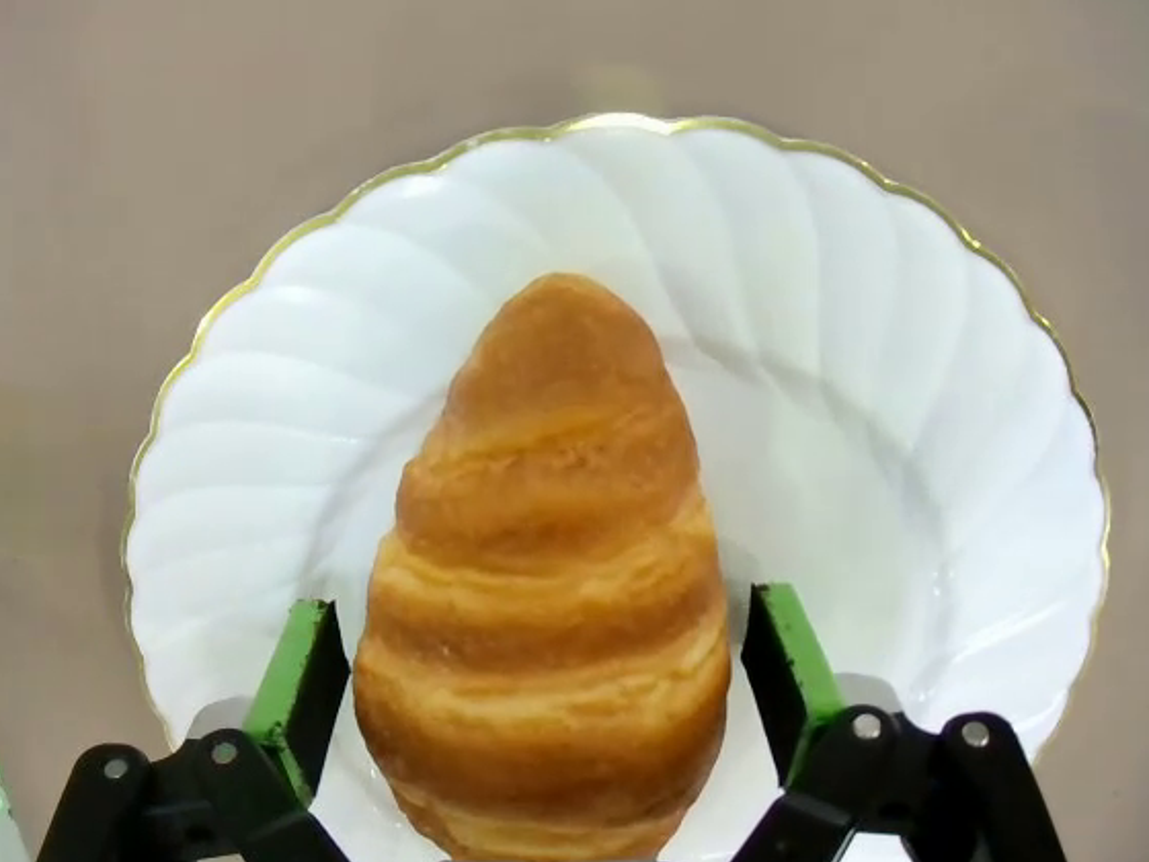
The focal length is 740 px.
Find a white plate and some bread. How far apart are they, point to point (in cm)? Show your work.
White plate: at (875, 372), depth ≈ 12.6 cm
Bread: at (546, 538), depth ≈ 10.8 cm
Offset across the image ≈ 6.8 cm
Depth offset = 12.6 - 10.8 = 1.8 cm
Distance = sqrt(offset across the image^2 + depth offset^2) = sqrt(6.8^2 + 1.8^2) = 7.0 cm
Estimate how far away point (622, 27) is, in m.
0.12
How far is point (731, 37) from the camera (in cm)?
12.0
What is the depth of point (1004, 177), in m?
0.12
